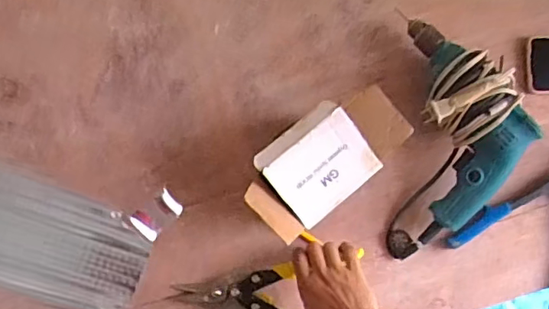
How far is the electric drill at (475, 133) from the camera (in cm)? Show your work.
Edge pixels: (423, 20), (400, 259)
True size ≈ 30.4 cm
Size in the image = √((423 - 400)² + (259 - 20)²) = 240 px
Focal length ≈ 560 px
Distance from the camera = focal length × true size / size in the image = 560 × 30.4 / 240 = 70.9 cm
